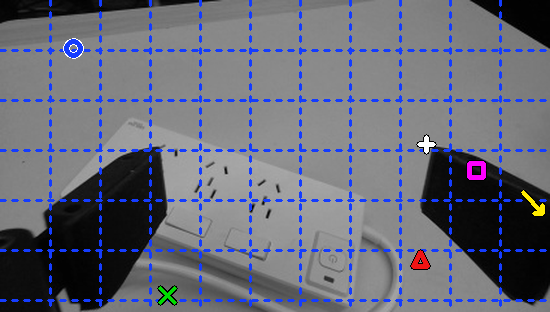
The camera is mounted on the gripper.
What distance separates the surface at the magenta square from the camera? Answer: Around 3.0in
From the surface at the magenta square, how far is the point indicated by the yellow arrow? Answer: Around 0.7in
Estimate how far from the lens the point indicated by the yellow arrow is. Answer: Around 2.4in
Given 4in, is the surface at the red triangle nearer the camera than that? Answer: No
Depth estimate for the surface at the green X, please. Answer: Around 7.3in
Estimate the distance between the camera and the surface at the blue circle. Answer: Around 12.4in
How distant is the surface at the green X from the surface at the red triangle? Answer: Around 7.6in
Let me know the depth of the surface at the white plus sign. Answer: Around 11.9in
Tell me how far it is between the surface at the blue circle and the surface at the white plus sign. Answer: Around 16.1in
